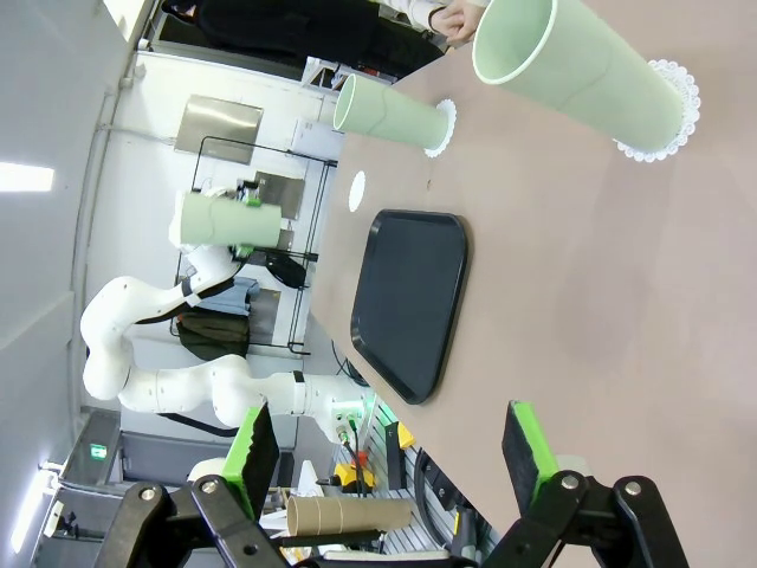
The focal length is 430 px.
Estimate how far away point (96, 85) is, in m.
2.80
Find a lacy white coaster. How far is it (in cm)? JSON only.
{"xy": [677, 73], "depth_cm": 25.7}
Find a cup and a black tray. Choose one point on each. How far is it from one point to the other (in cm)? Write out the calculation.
Cup: at (550, 52), depth ≈ 20.0 cm
Black tray: at (416, 251), depth ≈ 64.3 cm
Offset across the image ≈ 8.0 cm
Depth offset = 64.3 - 20.0 = 44.3 cm
Distance = √(offset across the image² + depth offset²) = √(8.0² + 44.3²) = 45.0 cm
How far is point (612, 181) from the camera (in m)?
0.33
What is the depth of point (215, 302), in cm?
402.6
